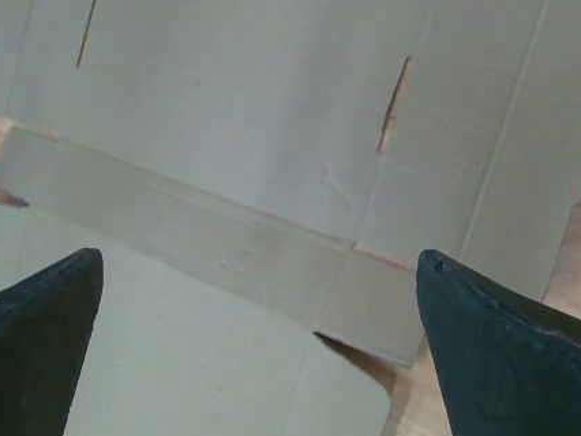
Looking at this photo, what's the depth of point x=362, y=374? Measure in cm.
33.6 centimeters.

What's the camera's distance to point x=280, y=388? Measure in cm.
35.5 centimeters.

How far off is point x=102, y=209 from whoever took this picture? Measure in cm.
40.8 centimeters.

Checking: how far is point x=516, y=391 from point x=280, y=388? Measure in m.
0.276 meters.

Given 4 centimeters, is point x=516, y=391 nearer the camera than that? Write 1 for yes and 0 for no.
0

